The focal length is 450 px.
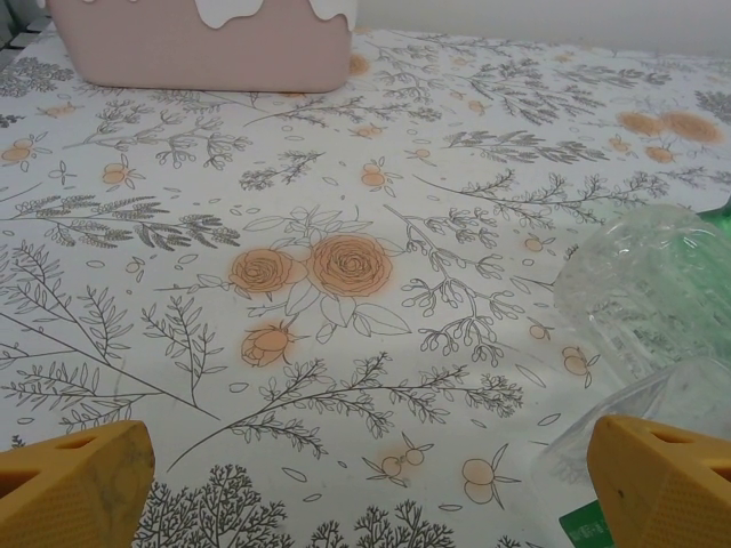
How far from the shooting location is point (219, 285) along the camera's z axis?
0.20 m

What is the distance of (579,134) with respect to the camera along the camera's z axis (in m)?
0.31

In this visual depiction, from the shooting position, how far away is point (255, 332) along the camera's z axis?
186 millimetres

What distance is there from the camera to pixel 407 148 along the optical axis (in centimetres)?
27.8

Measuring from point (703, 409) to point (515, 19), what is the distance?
17.49 inches

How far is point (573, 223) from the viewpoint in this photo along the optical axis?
0.25 metres

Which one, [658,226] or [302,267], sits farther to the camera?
[302,267]

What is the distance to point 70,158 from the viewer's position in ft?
0.80

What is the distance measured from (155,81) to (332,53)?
116 mm

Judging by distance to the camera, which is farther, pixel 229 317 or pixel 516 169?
pixel 516 169

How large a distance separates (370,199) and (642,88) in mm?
277

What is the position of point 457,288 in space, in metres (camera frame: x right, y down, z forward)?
(0.045, 0.007, 0.210)

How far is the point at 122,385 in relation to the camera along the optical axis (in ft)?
0.55

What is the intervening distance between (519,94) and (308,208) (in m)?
0.20

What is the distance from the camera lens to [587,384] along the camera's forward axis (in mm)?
184

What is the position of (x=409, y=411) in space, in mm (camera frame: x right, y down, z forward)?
(18, 52, 170)
